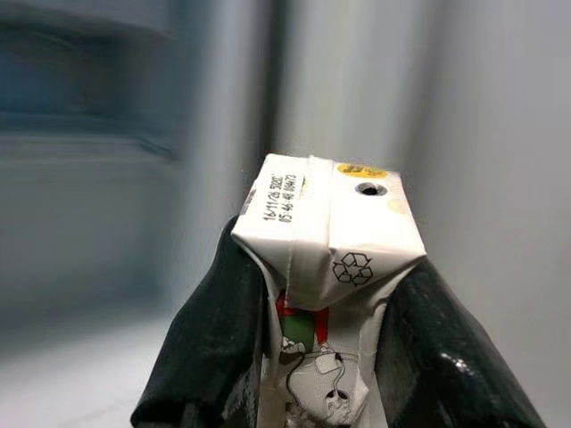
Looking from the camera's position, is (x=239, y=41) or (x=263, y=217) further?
(x=239, y=41)

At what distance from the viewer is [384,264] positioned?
0.066 m

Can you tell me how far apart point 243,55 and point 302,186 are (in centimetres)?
16.0

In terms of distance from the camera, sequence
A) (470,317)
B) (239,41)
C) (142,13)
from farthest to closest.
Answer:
(142,13), (239,41), (470,317)

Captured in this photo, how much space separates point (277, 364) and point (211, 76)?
0.699ft

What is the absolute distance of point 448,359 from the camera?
57 millimetres

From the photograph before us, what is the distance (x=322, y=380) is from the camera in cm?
7.6

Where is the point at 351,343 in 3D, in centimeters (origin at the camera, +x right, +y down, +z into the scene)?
(1.3, 2.7, 7.4)

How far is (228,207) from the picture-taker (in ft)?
0.797

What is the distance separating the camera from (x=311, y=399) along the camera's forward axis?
77 millimetres

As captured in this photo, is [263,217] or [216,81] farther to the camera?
[216,81]

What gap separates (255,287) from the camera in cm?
6.4

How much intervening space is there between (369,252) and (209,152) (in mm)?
211

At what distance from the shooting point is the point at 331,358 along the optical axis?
0.246 ft

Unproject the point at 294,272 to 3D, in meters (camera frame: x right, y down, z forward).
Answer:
(0.002, 0.011, 0.068)

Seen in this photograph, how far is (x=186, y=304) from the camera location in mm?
63

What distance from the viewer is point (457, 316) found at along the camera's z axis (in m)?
0.060

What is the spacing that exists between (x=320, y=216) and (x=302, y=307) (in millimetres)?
18

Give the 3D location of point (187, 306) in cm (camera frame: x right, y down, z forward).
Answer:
(-1.7, 1.7, 6.3)

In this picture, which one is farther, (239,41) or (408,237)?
(239,41)

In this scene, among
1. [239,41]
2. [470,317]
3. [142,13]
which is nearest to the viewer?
[470,317]
